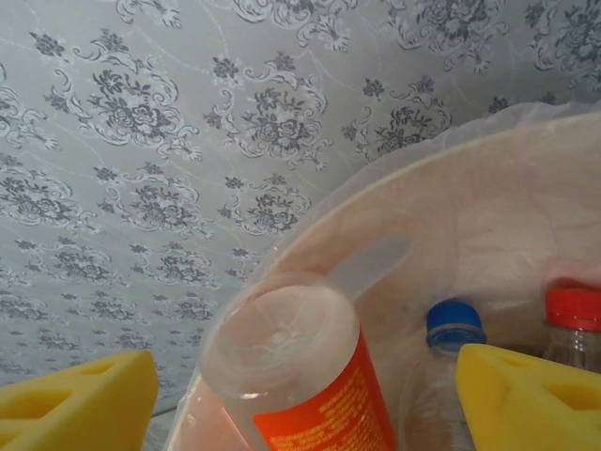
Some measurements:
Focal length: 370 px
Query: When handing tools across in bottom-to-top image order, which of the wallpaper at (174, 131) or the bottle at (573, 307) passes over last?
Result: the wallpaper
Query: Of the right or left border of the picture, which does the wallpaper at (174, 131) sit nearer to?
Result: left
Query: Splitting the picture with one vertical line so the wallpaper at (174, 131) and the bottle at (573, 307) land on different sides, which side gets the wallpaper at (174, 131): right or left?
Result: left
Query: If each object's y is its pixel distance from the top edge of the image, which is nearer zero, the wallpaper at (174, 131) or the bottle at (573, 307)?
Result: the wallpaper
